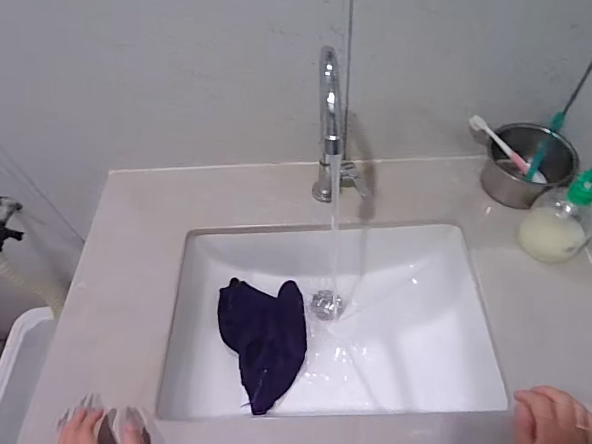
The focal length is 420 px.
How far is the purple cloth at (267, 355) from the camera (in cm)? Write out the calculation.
Edges: (244, 281), (254, 415)
True size across the line of sight ≈ 23.7 cm
Apparent size = √((254 − 244)² + (415 − 281)²) = 134 px
Depth = focal length × true size / apparent size = 420 × 23.7 / 134 = 74.3 cm
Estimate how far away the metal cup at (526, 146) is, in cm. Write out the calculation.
Edges: (481, 169), (578, 169)
True size across the line of sight ≈ 16.6 cm
Apparent size = 578 − 481 = 97 px
Depth = focal length × true size / apparent size = 420 × 16.6 / 97 = 71.9 cm
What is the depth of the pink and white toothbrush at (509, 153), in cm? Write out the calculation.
Edges: (470, 117), (541, 184)
True size across the line of sight ≈ 16.6 cm
Apparent size = √((541 − 470)² + (184 − 117)²) = 98 px
Depth = focal length × true size / apparent size = 420 × 16.6 / 98 = 71.1 cm
